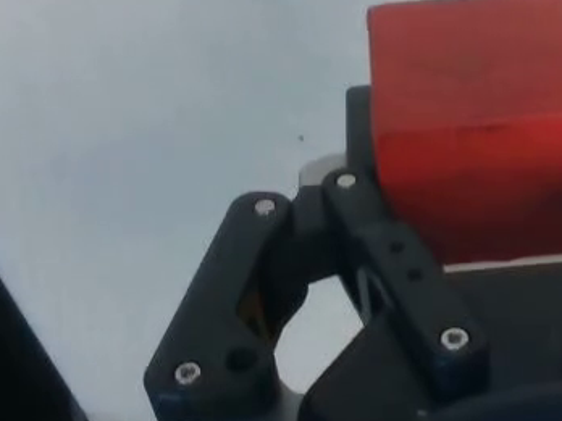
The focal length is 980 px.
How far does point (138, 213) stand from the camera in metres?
0.493

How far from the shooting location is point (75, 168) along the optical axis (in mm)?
476

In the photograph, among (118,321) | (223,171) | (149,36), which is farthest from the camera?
(118,321)

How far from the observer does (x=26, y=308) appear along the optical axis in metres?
0.560

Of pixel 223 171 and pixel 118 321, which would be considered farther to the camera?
pixel 118 321

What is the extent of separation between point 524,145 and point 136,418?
0.499m

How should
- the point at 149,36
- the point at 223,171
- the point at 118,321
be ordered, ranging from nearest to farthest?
the point at 149,36 → the point at 223,171 → the point at 118,321

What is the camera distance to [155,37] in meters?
0.415

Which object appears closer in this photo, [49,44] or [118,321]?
[49,44]

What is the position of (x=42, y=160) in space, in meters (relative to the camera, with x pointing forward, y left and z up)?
(0.474, 0.111, 0.023)

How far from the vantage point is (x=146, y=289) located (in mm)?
536

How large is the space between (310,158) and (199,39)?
7.7 centimetres

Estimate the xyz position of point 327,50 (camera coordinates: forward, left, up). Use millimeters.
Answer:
(409, -19, 66)

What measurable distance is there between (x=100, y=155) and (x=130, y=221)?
0.045 meters

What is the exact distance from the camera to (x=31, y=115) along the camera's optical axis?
1.491 feet

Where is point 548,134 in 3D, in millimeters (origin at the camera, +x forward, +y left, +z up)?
(173, -48, 14)

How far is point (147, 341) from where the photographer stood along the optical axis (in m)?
0.570

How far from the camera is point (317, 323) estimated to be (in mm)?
540

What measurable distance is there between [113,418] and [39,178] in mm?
212

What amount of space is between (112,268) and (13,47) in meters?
0.141

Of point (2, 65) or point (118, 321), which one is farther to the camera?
point (118, 321)

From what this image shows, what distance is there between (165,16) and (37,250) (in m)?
0.172

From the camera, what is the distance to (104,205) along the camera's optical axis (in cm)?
49.2
